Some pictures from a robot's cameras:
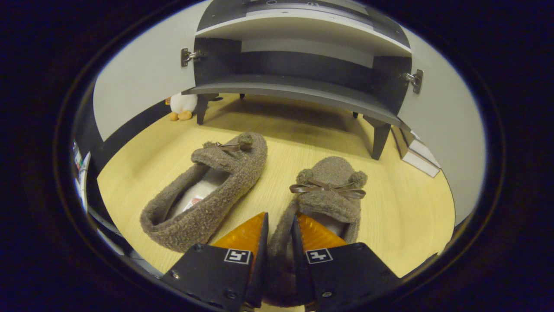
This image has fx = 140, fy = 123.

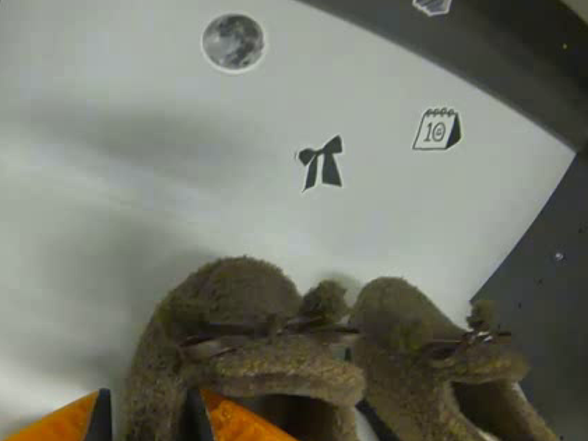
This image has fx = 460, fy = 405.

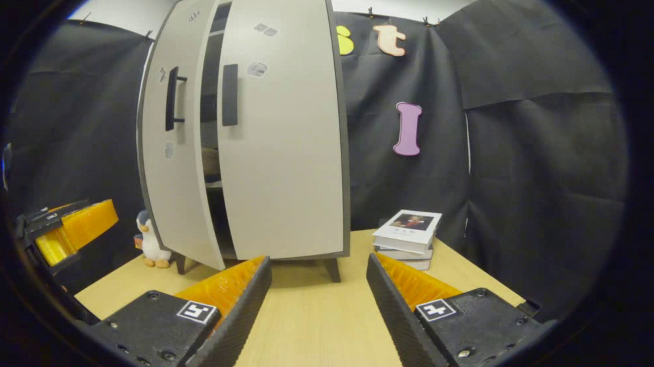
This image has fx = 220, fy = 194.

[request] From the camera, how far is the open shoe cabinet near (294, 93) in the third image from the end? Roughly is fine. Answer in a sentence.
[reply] The z-distance from the camera to the open shoe cabinet near (294, 93) in the third image from the end is 8 inches.
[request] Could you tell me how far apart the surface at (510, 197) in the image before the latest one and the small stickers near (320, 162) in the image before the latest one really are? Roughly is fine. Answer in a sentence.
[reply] The vector from the surface at (510, 197) in the image before the latest one to the small stickers near (320, 162) in the image before the latest one has a length of 8 inches.
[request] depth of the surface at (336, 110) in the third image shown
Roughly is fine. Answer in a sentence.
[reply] The distance between the camera and the surface at (336, 110) in the third image shown comes out to 17 inches.
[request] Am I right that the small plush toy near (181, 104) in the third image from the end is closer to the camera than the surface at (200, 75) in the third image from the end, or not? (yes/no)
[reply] No.
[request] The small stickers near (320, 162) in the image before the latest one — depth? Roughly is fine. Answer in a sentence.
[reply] The camera is separated from the small stickers near (320, 162) in the image before the latest one by 13 inches.
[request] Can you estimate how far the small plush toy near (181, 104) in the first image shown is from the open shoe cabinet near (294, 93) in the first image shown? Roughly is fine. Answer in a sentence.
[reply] The distance separating the open shoe cabinet near (294, 93) in the first image shown and the small plush toy near (181, 104) in the first image shown is roughly 15 inches.
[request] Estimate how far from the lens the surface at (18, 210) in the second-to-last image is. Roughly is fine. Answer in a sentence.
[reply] The surface at (18, 210) in the second-to-last image appears at a camera distance of 10 inches.
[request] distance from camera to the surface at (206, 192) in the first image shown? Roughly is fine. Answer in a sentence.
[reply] From the lens, the surface at (206, 192) in the first image shown is about 6 inches away.
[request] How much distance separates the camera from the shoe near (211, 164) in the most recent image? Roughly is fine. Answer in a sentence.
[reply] Looking through the camera, the shoe near (211, 164) in the most recent image is about 16 inches away.
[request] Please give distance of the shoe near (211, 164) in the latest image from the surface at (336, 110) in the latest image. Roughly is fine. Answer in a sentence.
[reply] The distance separating the shoe near (211, 164) in the latest image and the surface at (336, 110) in the latest image is roughly 12 inches.
